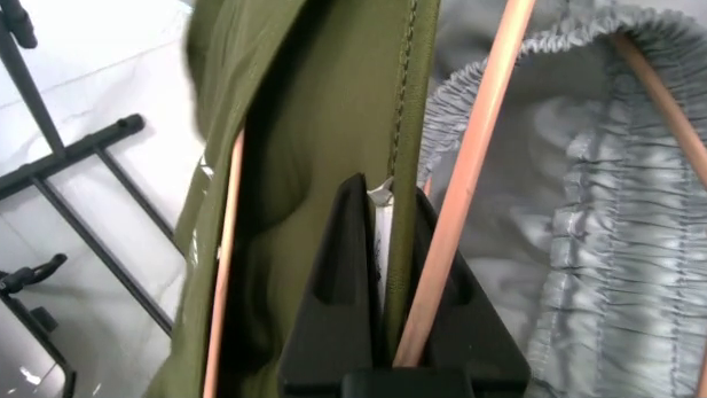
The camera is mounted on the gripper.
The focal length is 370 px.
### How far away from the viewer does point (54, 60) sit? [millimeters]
Somewhere near 923 mm.

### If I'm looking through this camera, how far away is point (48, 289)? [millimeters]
It's roughly 805 mm from the lens.

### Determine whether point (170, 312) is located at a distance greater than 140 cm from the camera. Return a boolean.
False

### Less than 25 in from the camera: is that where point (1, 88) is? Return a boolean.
False

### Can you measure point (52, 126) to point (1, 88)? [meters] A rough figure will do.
Around 0.29 m, point to point.

